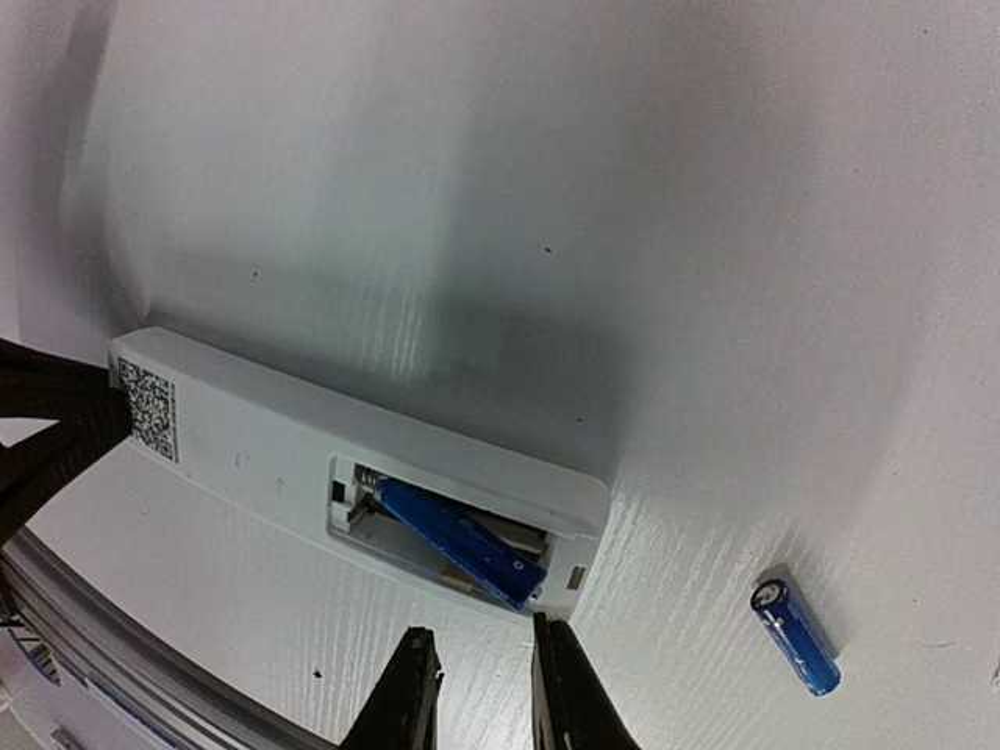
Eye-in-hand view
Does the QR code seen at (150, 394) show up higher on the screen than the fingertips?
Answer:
Yes.
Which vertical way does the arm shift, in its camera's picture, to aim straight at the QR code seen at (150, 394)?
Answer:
Up.
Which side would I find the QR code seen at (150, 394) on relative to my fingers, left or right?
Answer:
Left.
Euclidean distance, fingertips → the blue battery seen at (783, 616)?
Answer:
73mm.
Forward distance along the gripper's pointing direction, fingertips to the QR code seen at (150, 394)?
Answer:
52mm.
